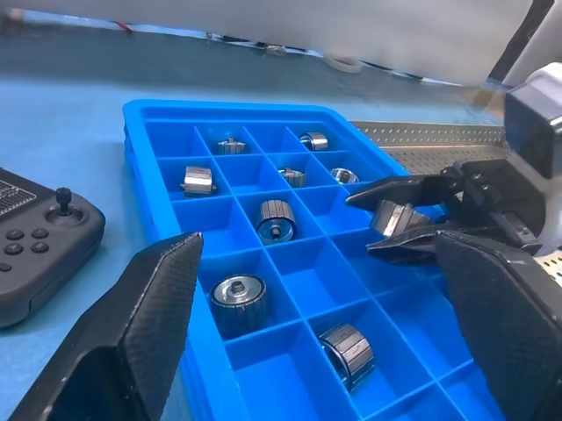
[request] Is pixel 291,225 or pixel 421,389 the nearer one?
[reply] Closer: pixel 421,389
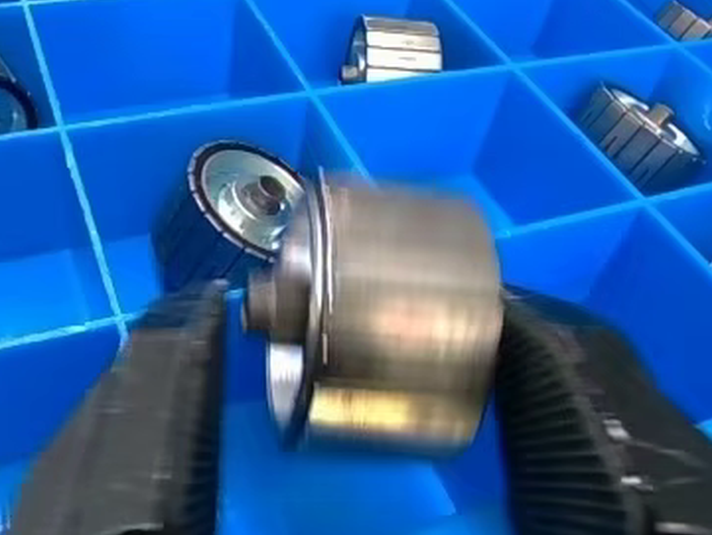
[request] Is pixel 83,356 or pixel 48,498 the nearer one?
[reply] Closer: pixel 48,498
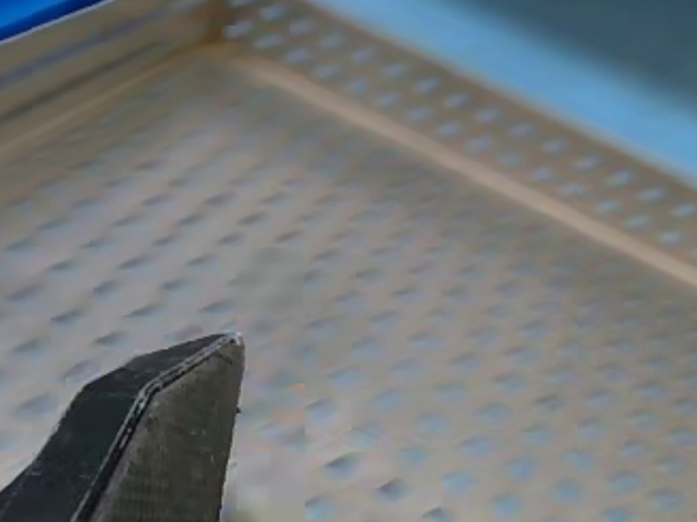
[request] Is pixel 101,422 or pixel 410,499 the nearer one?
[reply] Closer: pixel 101,422
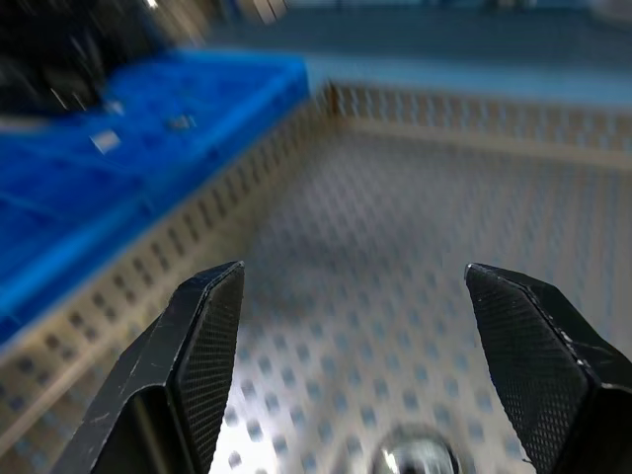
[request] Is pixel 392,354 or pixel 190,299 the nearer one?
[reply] Closer: pixel 190,299
